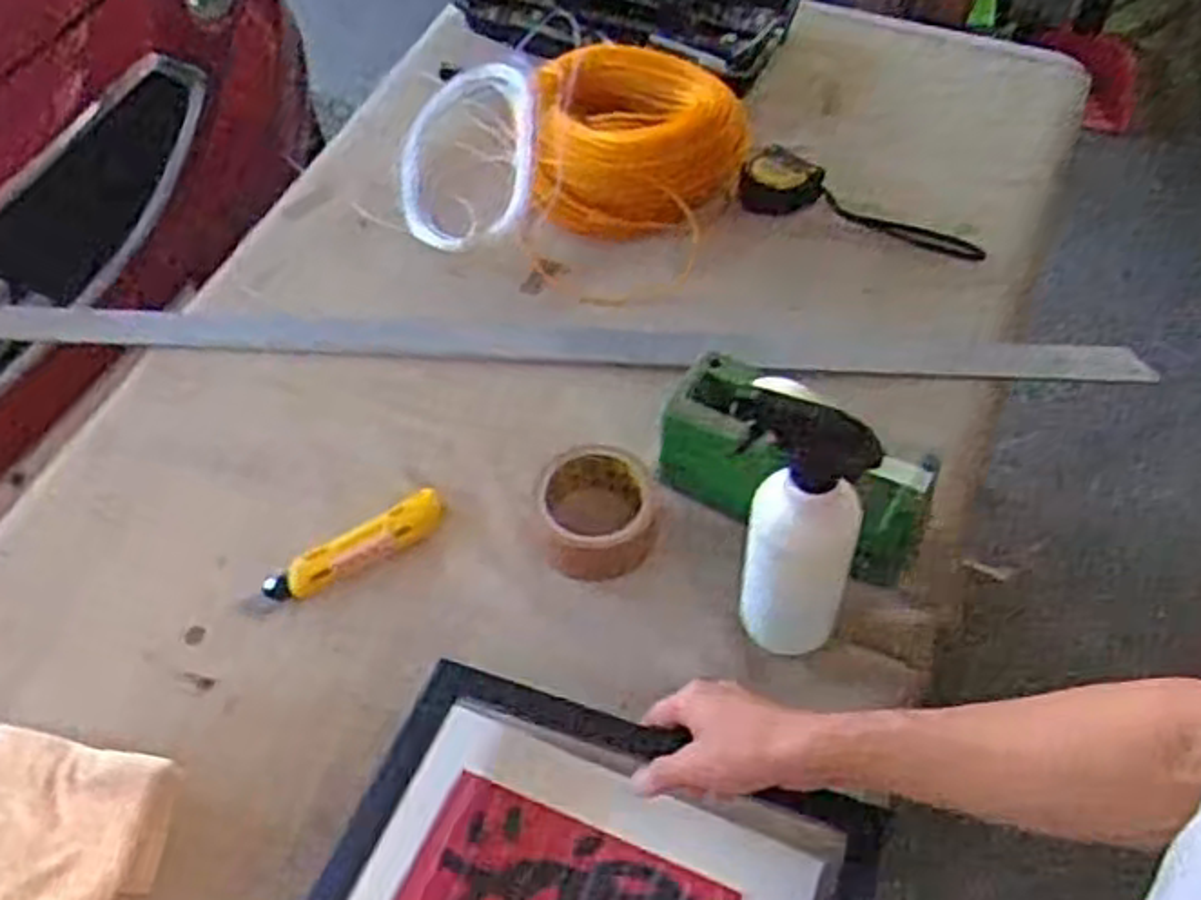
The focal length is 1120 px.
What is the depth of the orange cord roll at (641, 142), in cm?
107.3
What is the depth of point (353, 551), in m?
0.852
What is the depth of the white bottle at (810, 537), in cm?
72.1
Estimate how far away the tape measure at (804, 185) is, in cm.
107.6
